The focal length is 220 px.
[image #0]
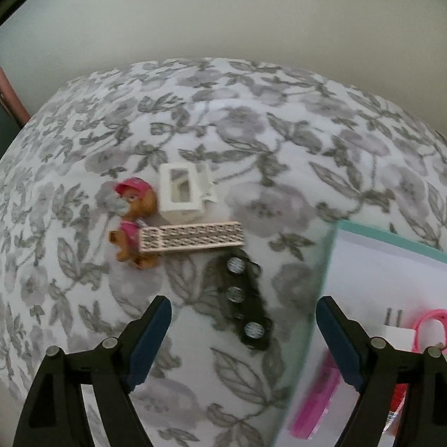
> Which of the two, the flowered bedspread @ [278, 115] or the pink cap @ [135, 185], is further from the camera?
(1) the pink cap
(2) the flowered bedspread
(2)
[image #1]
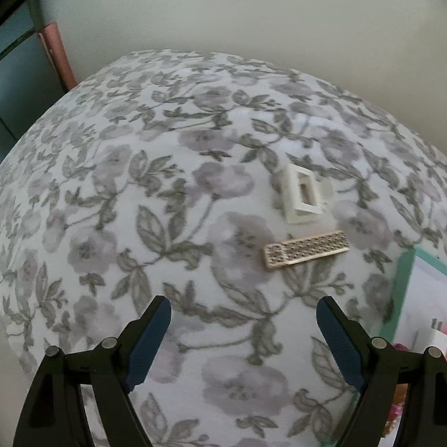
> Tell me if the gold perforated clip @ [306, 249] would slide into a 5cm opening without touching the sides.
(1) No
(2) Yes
(2)
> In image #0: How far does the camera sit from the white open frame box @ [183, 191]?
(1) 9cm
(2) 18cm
(2)
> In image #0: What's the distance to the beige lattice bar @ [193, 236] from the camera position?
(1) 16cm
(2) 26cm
(1)
